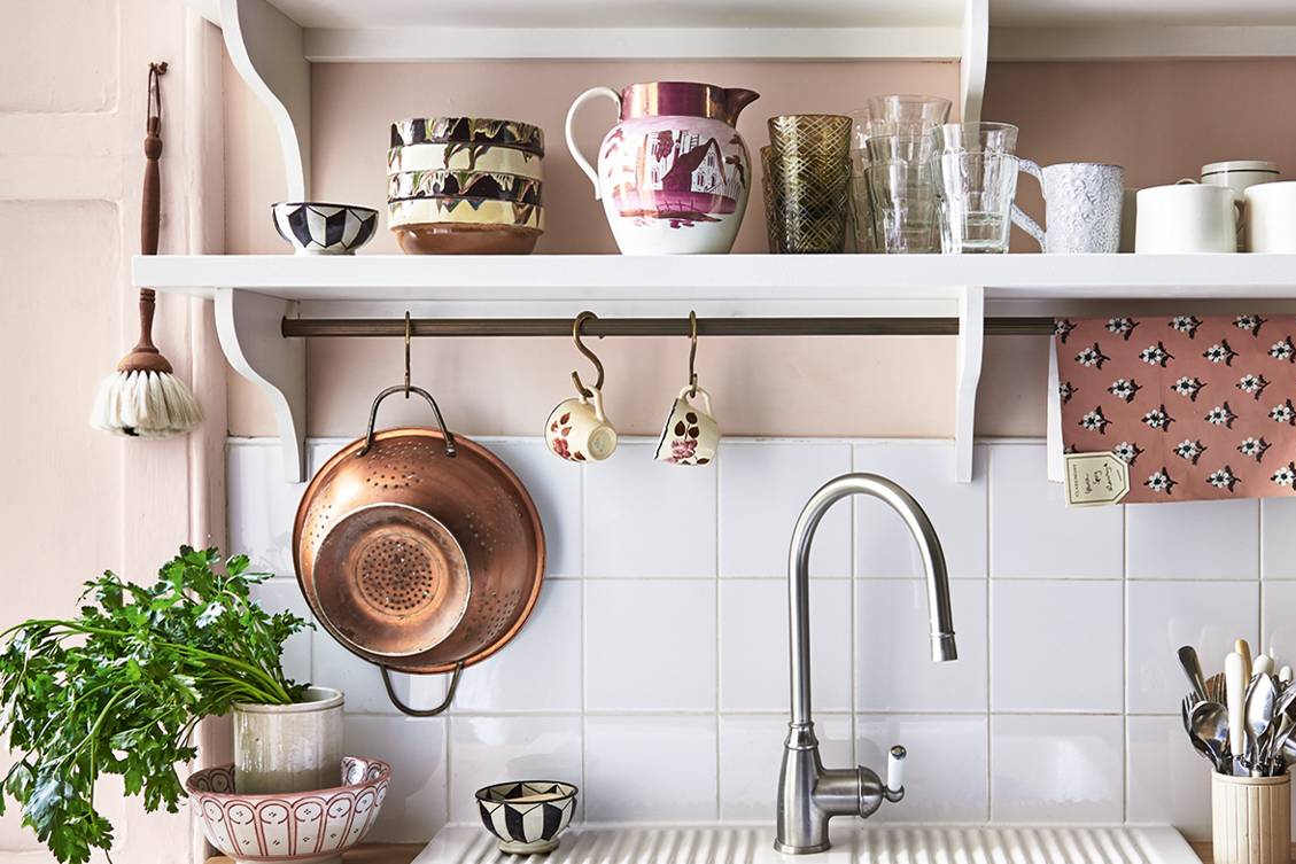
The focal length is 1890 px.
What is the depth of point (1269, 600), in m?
1.868
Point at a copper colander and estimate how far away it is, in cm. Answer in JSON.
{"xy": [416, 554], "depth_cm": 183.3}
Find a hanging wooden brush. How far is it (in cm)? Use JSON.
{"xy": [145, 364], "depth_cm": 181.3}
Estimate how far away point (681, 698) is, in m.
1.869
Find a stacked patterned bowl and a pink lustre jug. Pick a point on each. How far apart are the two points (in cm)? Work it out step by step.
Stacked patterned bowl: at (465, 185), depth ≈ 169.3 cm
Pink lustre jug: at (669, 168), depth ≈ 165.3 cm
Difference in the image plane ≈ 18.7 cm
Depth difference = 169.3 - 165.3 = 4.0 cm
Distance = √(difference in the image plane² + depth difference²) = √(18.7² + 4.0²) = 19.1 cm
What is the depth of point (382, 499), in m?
1.819
